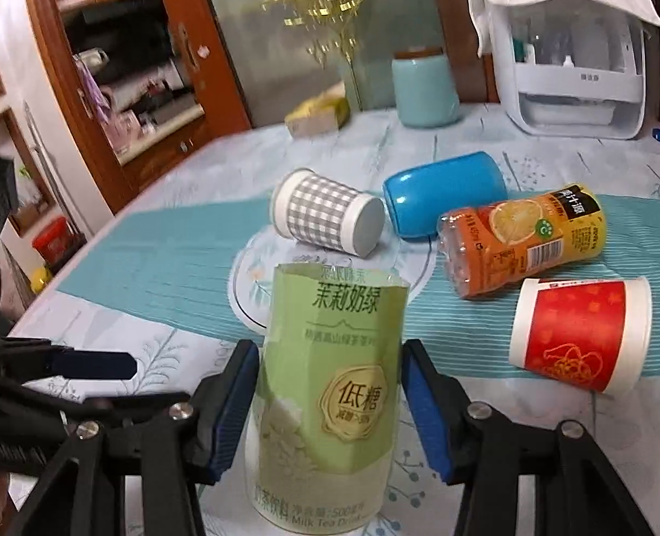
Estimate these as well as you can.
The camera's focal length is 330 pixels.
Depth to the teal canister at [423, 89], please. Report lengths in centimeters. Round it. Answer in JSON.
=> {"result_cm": 47}
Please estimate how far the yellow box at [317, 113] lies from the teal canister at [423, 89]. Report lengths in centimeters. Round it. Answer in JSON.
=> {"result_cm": 21}
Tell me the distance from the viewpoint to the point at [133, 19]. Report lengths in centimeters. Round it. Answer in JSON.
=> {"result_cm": 137}
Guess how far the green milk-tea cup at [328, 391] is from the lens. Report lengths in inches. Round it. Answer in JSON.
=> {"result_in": 4}
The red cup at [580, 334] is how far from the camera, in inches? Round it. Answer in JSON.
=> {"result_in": 5}
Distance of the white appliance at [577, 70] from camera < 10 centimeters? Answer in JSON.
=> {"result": false}
